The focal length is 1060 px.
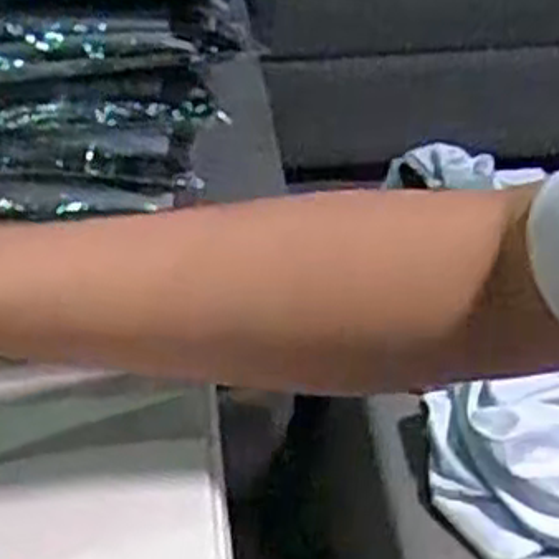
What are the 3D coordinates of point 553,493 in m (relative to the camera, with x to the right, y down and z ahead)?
(0.243, 0.191, 0.969)

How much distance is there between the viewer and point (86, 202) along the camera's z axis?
0.435 m

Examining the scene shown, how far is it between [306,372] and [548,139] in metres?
1.692

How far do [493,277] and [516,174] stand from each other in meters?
0.834

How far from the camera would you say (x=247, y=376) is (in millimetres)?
409

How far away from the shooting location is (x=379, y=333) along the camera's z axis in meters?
0.406

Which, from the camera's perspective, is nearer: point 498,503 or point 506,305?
point 506,305

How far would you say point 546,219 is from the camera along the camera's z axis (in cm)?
37.4

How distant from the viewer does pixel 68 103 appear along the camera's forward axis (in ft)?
1.370

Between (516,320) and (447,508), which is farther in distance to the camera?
(447,508)

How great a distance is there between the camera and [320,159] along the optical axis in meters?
2.105

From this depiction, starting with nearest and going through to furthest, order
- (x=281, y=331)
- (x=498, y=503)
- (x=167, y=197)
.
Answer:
(x=281, y=331) → (x=167, y=197) → (x=498, y=503)

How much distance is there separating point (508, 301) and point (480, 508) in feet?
2.058

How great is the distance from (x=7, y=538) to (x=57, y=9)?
20.6 centimetres

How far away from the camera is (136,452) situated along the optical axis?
1.439 ft

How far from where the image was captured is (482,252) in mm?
407

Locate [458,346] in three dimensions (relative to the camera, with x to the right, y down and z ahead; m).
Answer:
(0.068, 0.026, 0.413)

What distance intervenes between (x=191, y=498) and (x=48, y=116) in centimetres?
16.3

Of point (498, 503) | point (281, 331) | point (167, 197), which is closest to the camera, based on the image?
point (281, 331)

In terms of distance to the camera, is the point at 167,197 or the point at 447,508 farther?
the point at 447,508

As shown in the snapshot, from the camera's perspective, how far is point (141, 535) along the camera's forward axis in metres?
0.409

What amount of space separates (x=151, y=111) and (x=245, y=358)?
4.24 inches

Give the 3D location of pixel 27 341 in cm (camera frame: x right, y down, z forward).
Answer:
(-8.9, 2.2, 36.9)
